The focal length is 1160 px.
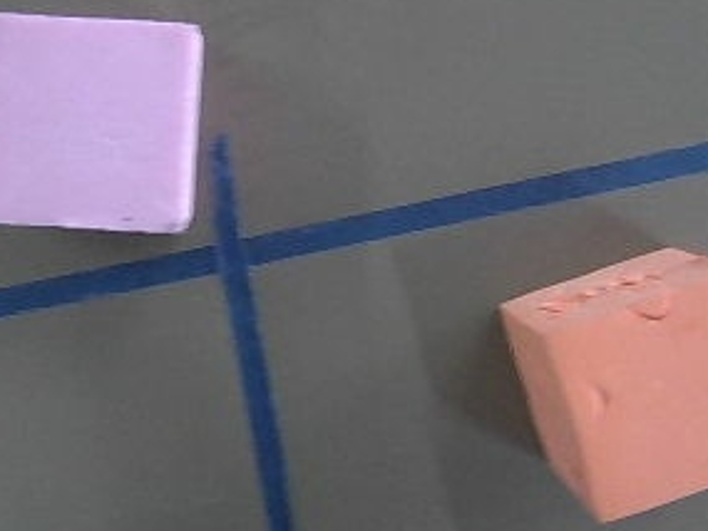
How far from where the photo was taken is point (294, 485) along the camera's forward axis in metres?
0.400

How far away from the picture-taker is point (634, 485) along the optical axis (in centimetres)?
34.9

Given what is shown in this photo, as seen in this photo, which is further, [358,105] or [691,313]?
[358,105]

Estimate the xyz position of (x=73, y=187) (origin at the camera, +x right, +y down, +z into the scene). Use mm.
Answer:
(-79, -22, 322)

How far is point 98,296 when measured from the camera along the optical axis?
38.6 cm

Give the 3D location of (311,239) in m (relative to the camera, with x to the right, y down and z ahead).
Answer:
(-0.014, -0.009, 0.391)

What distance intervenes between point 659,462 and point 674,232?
0.091 m

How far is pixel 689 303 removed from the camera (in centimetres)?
34.6

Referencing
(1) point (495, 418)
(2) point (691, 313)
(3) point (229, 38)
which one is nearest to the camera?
(2) point (691, 313)

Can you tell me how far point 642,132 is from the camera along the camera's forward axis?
399mm

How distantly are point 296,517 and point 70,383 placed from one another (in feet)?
0.294

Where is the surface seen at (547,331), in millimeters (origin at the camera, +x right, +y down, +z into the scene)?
(57, 19, 348)

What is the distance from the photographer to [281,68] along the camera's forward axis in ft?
1.256

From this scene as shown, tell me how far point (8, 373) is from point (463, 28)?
0.192m

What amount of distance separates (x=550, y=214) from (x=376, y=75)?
7.6 cm

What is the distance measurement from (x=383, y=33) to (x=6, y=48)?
0.129 meters

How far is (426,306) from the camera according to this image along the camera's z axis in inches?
15.67

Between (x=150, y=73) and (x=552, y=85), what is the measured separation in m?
0.145

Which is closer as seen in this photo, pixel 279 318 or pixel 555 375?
pixel 555 375

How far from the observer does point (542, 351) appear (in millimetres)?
356

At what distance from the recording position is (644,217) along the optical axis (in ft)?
1.322

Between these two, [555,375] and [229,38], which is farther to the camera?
[229,38]

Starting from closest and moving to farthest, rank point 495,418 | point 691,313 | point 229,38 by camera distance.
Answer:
point 691,313 → point 229,38 → point 495,418
